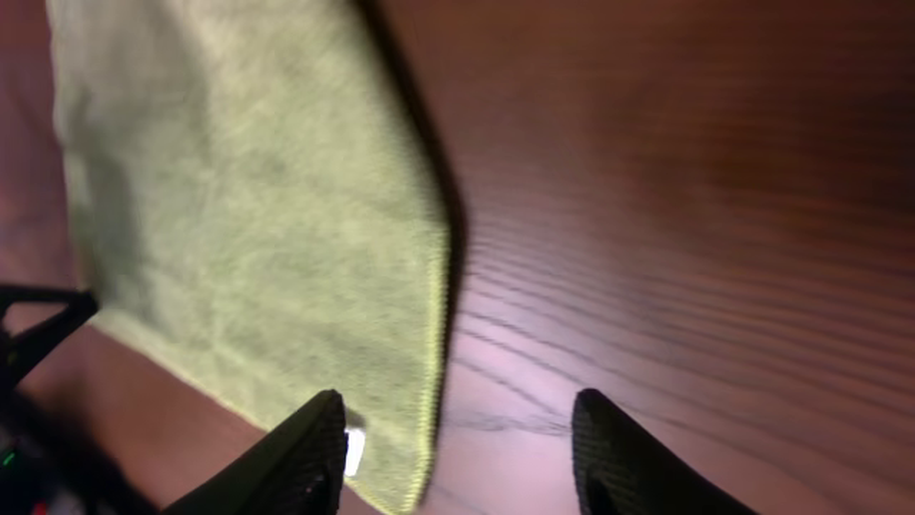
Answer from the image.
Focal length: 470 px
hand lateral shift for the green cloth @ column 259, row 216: Left: 97 millimetres
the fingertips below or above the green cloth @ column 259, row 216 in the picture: Below
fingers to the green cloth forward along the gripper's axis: 143 millimetres
